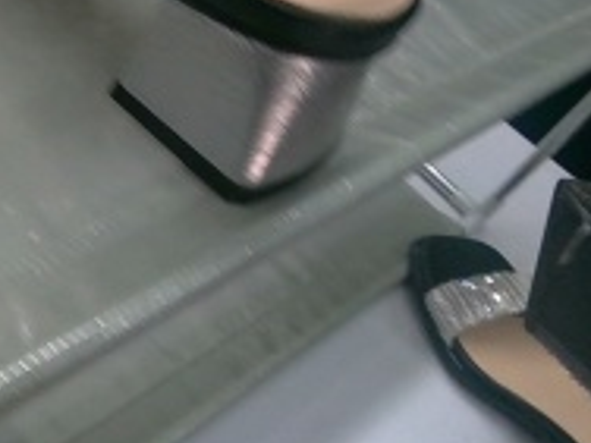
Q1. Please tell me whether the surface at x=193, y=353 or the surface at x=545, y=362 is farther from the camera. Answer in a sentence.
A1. The surface at x=545, y=362 is further.

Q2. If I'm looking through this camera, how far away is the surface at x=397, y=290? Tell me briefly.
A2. 44.5 cm, roughly.

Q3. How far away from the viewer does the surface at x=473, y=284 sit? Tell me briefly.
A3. About 42.7 cm from the camera.

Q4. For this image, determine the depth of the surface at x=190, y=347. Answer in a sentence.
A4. It's roughly 35.4 cm from the lens.

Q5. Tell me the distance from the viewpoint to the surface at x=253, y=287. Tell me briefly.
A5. 39.5 cm from the camera.

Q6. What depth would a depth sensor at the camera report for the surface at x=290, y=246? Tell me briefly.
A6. 42.7 cm from the camera.

